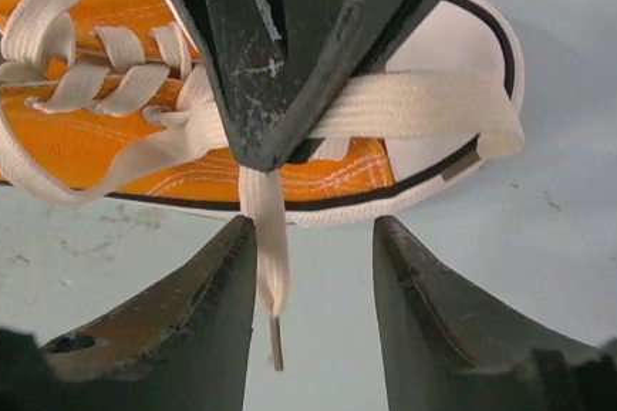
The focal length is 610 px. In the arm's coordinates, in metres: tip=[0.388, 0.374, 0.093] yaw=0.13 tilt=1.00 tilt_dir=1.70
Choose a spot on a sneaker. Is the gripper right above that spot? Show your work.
Sneaker: pixel (39, 91)
Where the gripper would land: (315, 229)
Error right in the picture ≈ -0.073 m
Error up in the picture ≈ 0.037 m
Picture right, in the arm's axes = (cos(yaw), sin(yaw)) = (cos(0.13), sin(0.13)) = (0.992, 0.130)
Picture up, in the arm's axes = (-sin(yaw), cos(yaw)) = (-0.130, 0.992)
Move = error right × picture right + error up × picture up = -0.073 × (0.992, 0.130) + 0.037 × (-0.130, 0.992) = (-0.077, 0.027) m
Goal = tip + move = (0.388, 0.374) + (-0.077, 0.027) = (0.311, 0.401) m
Distance to move = √((-0.077)² + 0.027²) = 0.082 m
Lined up (within 0.02 m)? 0.082 ≥ 0.02, so no
